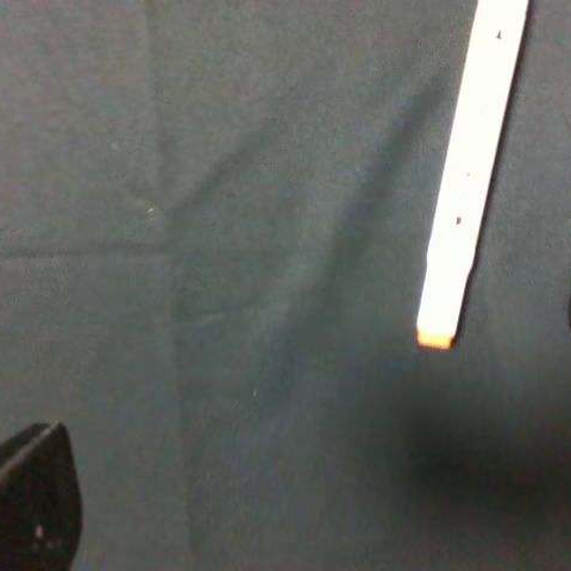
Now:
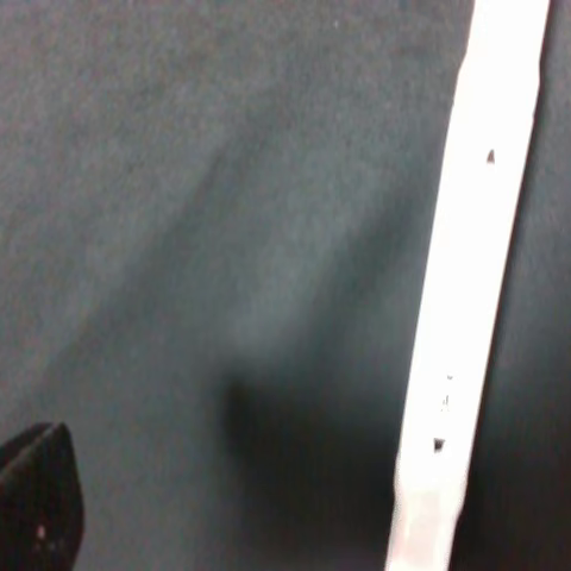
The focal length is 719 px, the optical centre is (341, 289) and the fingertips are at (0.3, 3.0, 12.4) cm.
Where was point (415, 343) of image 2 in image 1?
[445, 165]
